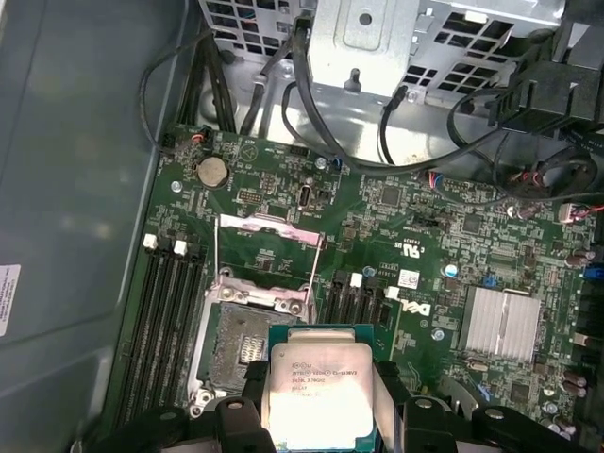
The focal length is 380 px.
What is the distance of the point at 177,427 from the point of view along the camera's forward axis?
0.100 meters

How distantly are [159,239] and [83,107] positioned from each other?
0.325ft

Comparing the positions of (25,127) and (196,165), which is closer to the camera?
(25,127)

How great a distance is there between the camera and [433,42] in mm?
216

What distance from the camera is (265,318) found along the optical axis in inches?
9.71

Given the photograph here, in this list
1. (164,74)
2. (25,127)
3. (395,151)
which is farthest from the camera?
(395,151)

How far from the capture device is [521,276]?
253mm

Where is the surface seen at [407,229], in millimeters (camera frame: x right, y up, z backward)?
(73, 1, -256)

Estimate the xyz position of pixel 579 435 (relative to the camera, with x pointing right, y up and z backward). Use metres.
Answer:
(0.182, -0.133, -0.241)

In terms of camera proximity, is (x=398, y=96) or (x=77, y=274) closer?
(x=77, y=274)

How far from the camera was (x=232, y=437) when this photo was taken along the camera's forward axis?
0.091 metres

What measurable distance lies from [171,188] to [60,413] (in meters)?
0.150

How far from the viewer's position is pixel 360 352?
0.158 m

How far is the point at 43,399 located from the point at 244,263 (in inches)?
5.18

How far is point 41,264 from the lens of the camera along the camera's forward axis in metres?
0.165

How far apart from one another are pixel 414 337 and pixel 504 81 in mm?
177

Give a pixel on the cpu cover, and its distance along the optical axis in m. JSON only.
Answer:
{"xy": [268, 223], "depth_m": 0.255}

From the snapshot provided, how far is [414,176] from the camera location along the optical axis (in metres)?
0.258
